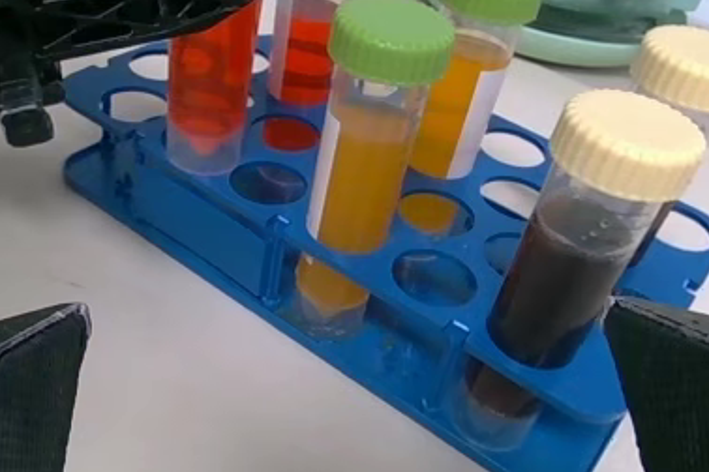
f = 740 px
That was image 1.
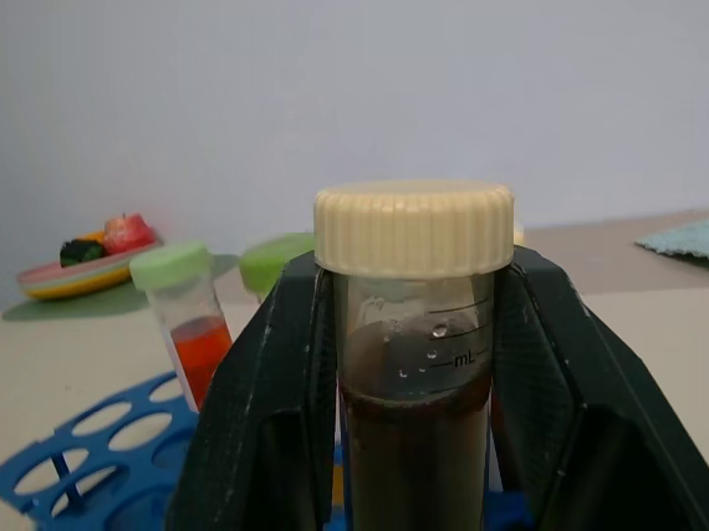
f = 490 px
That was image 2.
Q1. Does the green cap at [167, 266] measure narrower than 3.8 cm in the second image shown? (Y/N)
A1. Y

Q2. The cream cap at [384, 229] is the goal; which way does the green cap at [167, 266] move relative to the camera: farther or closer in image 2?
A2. closer

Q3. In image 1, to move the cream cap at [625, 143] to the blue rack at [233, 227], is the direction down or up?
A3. down

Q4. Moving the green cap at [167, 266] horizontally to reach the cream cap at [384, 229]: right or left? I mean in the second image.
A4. right

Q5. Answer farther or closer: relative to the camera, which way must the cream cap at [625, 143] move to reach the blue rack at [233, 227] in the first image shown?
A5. farther

